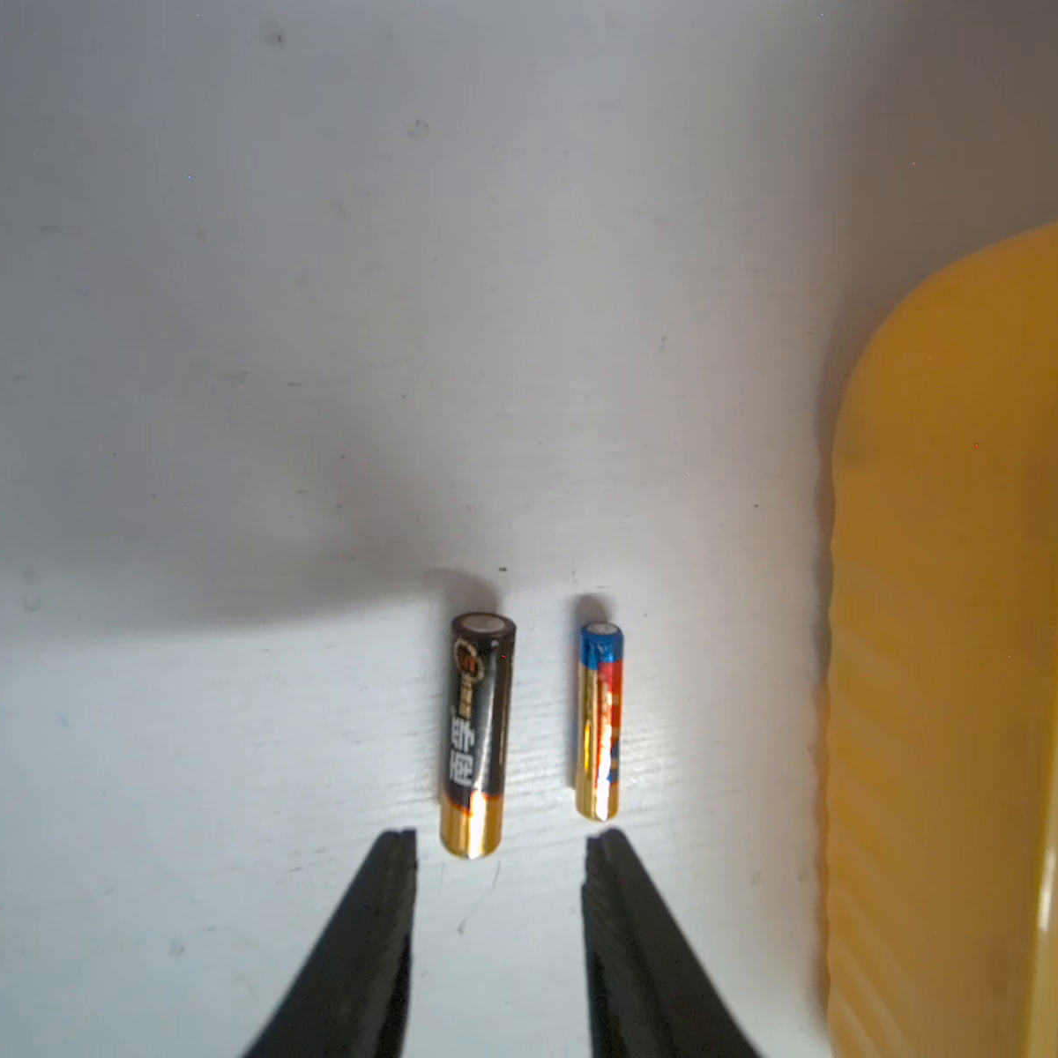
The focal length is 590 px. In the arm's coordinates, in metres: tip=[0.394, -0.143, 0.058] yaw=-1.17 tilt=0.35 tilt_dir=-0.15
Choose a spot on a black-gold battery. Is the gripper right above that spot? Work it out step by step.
Black-gold battery: pixel (479, 743)
Where the gripper would land: (479, 751)
Gap right in the image ≈ 0.000 m
Gap up in the image ≈ 0.001 m
Image right, in the arm's axes = (cos(yaw), sin(yaw)) = (cos(-1.17), sin(-1.17)) = (0.390, -0.921)
Image up, in the arm's axes = (-sin(yaw), cos(yaw)) = (0.921, 0.390)
Move = gap right * image right + gap up * image up = 0.000 * (0.390, -0.921) + 0.001 * (0.921, 0.390) = (0.001, 0.000) m
Goal = tip + move = (0.394, -0.143) + (0.001, 0.000) = (0.395, -0.143) m
Length of the move = sqrt(0.001^2 + 0.000^2) = 0.001 m
Lined up (within 0.02 m)? 0.001 < 0.02, so yes
